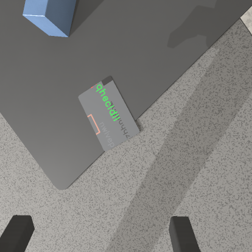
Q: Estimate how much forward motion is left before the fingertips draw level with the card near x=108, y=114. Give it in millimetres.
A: 172 mm
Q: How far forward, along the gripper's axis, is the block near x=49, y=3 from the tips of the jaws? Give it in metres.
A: 0.21 m
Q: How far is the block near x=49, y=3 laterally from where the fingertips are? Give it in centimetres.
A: Left by 8 cm
